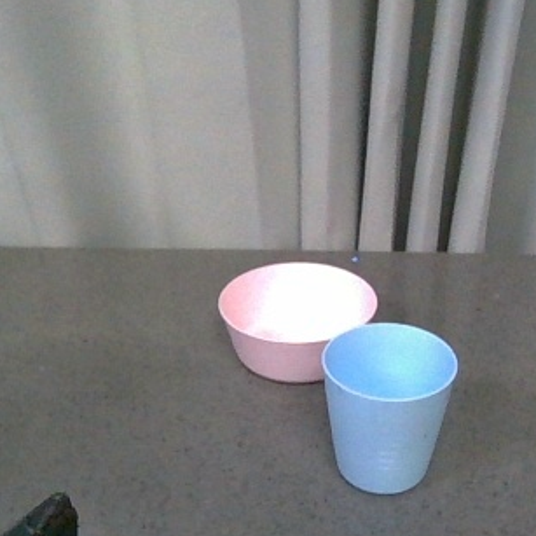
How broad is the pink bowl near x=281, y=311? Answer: Approximately 0.108 m
